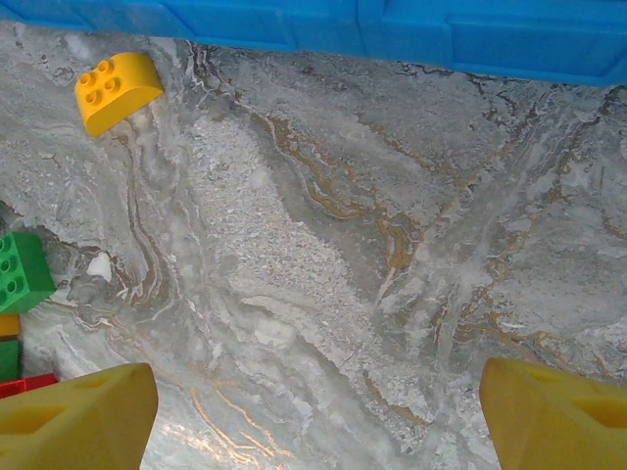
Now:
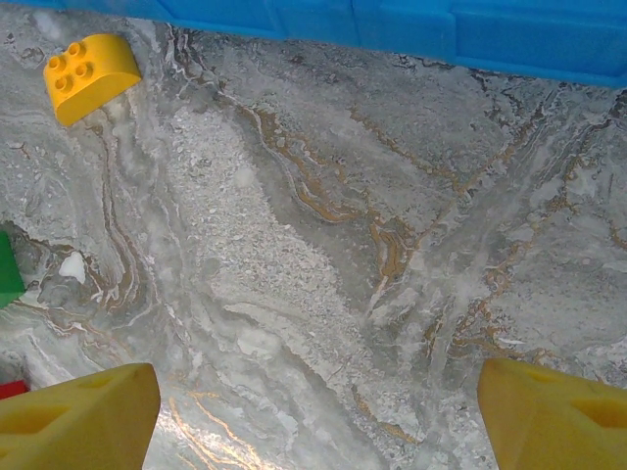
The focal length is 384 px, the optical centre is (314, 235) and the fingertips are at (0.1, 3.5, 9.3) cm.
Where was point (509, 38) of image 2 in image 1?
[501, 44]
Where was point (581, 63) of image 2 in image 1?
[569, 65]
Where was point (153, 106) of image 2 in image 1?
[175, 116]
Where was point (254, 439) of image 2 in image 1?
[271, 424]
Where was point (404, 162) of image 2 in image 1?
[408, 161]
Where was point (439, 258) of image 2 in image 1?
[443, 248]
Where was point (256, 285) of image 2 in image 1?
[271, 279]
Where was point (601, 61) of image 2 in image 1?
[588, 62]
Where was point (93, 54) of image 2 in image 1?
[120, 70]
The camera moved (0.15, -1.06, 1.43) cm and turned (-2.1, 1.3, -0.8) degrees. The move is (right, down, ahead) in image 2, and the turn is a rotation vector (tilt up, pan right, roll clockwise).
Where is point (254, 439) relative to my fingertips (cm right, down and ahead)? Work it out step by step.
Same point in image 1: (271, 424)
Lens distortion: small
Corrected for the turn = (271, 424) rotated by (2.1, -1.3, 0.8) degrees = (260, 407)
Shift in y = 407 − 439 = -32 px
Pixels from centre = 407 − 235 = 172 px
Depth = (focal length × move down − pixels from centre × move ahead) / shift = (384 × (-1.06) − 172 × 1.43) / (-32) = (-407.04 − 245.96) / (-32) = -653 / (-32) = 20.4 cm
Right of the camera = (x − centre x) × depth / focal length = (254 − 314) × 20.4 / 384 = -3.2 cm
Down from the camera = (y − centre y) × depth / focal length = (439 − 235) × 20.4 / 384 = 10.8 cm
From the fingertips = (right, down, depth) − fingertips = (-3.2, 10.8, 20.4) − (0.1, 3.5, 9.3) = (-3.3, 7.3, 11.1) cm
Between the fingers? no
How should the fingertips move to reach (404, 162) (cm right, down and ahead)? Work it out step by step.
Same point in image 1: (408, 161)
Lens distortion: small
Corrected for the turn = (408, 161) rotated by (2.1, -1.3, 0.8) degrees = (401, 148)
Shift in y = 148 − 162 = -14 px
Pixels from centre = 148 − 235 = -87 px
Depth = (focal length × move down − pixels from centre × move ahead) / shift = (384 × (-1.06) − (-87) × 1.43) / (-14) = (-407.04 − (-124.41)) / (-14) = -282.63 / (-14) = 20.2 cm
Right of the camera = (x − centre x) × depth / focal length = (404 − 314) × 20.2 / 384 = 4.7 cm
Down from the camera = (y − centre y) × depth / focal length = (162 − 235) × 20.2 / 384 = -3.8 cm
From the fingertips = (right, down, depth) − fingertips = (4.7, -3.8, 20.2) − (0.1, 3.5, 9.3) = (4.6, -7.3, 10.9) cm
Between the fingers? no
